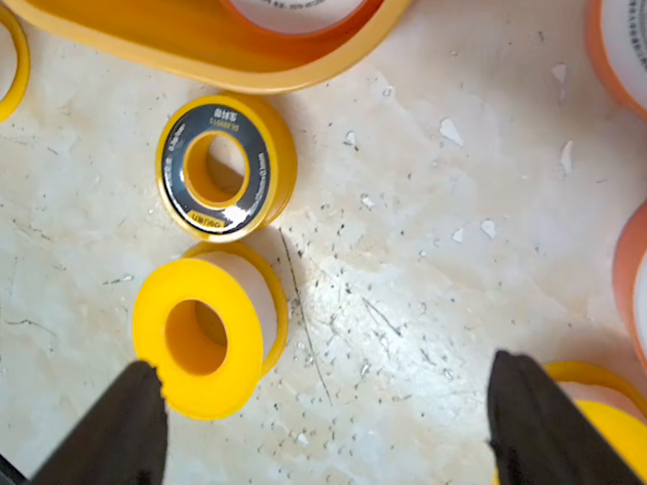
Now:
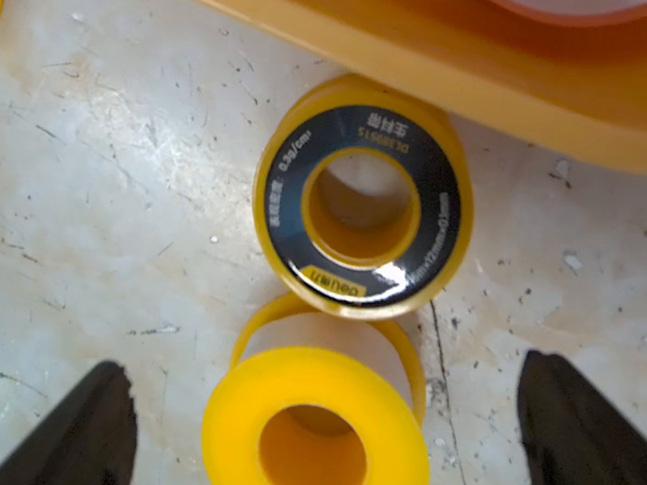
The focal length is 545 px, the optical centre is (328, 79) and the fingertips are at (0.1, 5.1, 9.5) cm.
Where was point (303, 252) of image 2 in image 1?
[186, 202]
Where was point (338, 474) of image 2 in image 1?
[213, 353]
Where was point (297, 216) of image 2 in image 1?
[180, 179]
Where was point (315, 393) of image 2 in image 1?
[193, 291]
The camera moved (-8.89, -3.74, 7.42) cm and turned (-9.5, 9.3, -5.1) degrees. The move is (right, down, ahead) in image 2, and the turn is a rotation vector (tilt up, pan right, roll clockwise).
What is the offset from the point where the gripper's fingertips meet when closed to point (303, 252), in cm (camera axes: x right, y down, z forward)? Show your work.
Match in image 1: (186, 202)
Lens distortion: small
Without the rotation = (186, 202) rotated by (9.5, -9.3, 5.1) degrees = (84, 96)
Disparity in x = 84 - 303 = -219 px
Pixels from centre = 84 - 328 = -244 px
Depth = (focal length * move right - pixels from centre * move ahead) / disparity = (545 * (-8.89) - (-244) * 7.42) / (-219) = (-4845.05 - (-1810.48)) / (-219) = -3034.57 / (-219) = 13.9 cm
Right of the camera ~ -0.7 cm
Down from the camera ~ 4.1 cm
From the fingertips = (right, down, depth) - fingertips = (-0.7, 4.1, 13.9) - (0.1, 5.1, 9.5) = (-0.8, -1.0, 4.4) cm
If I closed now, would that point be between the fingertips? no
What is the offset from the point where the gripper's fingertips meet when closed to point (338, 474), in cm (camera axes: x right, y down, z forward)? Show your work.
Match in image 1: (213, 353)
Lens distortion: small
Without the rotation = (213, 353) rotated by (9.5, -9.3, 5.1) degrees = (107, 243)
Disparity in x = 107 - 338 = -231 px
Pixels from centre = 107 - 328 = -221 px
Depth = (focal length * move right - pixels from centre * move ahead) / disparity = (545 * (-8.89) - (-221) * 7.42) / (-231) = (-4845.05 - (-1639.82)) / (-231) = -3205.23 / (-231) = 13.9 cm
Right of the camera ~ 0.2 cm
Down from the camera ~ 9.4 cm
From the fingertips = (right, down, depth) - fingertips = (0.2, 9.4, 13.9) - (0.1, 5.1, 9.5) = (0.1, 4.3, 4.4) cm
If I closed now, would that point be between the fingertips? no
